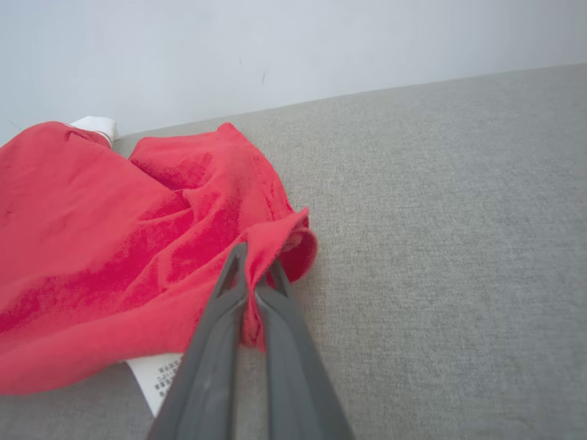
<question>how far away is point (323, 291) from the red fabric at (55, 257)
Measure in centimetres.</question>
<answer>20.2 centimetres</answer>
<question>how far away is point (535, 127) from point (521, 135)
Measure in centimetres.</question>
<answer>1.8 centimetres</answer>
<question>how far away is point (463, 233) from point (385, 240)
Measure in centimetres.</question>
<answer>4.1 centimetres</answer>
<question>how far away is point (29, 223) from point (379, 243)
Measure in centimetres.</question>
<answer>28.5 centimetres</answer>
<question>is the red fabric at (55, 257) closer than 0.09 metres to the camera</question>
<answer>No</answer>
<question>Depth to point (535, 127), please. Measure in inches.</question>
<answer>9.6 inches</answer>
